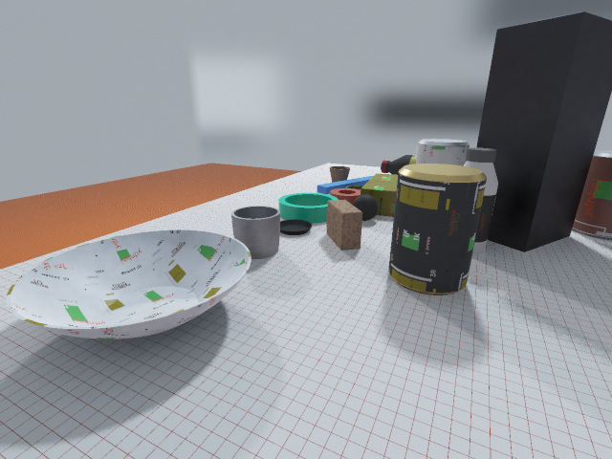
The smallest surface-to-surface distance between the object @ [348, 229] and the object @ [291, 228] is 2.1 centimeters.
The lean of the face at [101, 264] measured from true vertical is 48°.
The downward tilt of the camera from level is 19°.
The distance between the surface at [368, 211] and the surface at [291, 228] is 11.7 centimeters.
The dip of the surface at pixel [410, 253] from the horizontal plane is 90°.
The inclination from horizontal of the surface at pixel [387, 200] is 90°.
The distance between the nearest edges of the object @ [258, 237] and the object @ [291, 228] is 3.2 centimeters.
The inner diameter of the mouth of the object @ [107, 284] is 16.3 centimeters.
